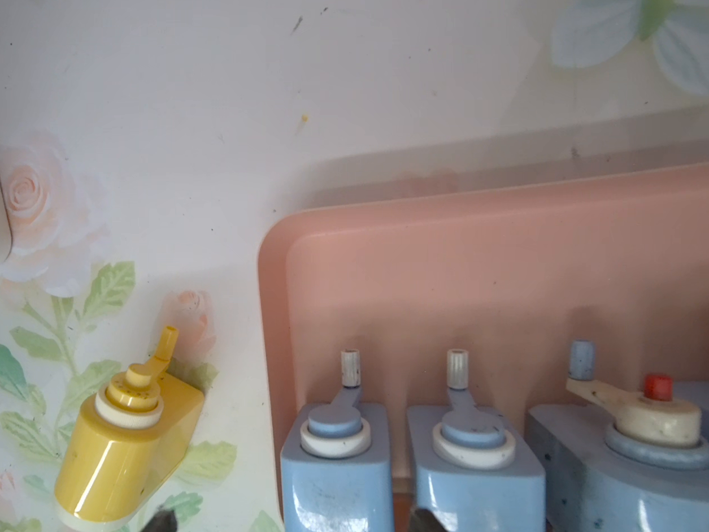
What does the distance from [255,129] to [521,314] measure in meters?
0.19

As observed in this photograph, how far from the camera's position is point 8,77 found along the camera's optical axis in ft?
0.81

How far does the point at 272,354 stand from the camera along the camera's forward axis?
0.21m

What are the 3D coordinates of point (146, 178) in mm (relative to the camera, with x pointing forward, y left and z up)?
(246, 143, 56)

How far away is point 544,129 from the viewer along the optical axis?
0.24 metres

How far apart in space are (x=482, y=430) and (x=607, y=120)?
0.17 metres

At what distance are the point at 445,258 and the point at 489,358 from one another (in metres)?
0.06

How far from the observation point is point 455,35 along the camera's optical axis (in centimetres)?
24.1

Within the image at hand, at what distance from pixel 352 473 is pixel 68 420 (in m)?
0.24

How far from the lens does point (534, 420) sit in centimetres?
22.7

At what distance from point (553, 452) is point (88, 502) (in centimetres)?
24.2

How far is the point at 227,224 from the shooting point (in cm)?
24.6

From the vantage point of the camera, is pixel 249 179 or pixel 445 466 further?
pixel 249 179

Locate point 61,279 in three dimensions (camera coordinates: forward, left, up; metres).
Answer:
(0.249, 0.216, -0.008)

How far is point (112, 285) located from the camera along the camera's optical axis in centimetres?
24.8

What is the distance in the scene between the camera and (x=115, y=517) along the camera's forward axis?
0.18 m

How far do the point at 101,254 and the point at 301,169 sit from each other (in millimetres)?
153

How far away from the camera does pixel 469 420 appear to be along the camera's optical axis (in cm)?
18.6

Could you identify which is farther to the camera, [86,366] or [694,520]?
[86,366]

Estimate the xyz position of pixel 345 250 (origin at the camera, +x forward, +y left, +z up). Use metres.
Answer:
(0.243, 0.007, 0.008)

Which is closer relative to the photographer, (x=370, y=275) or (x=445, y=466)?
(x=445, y=466)
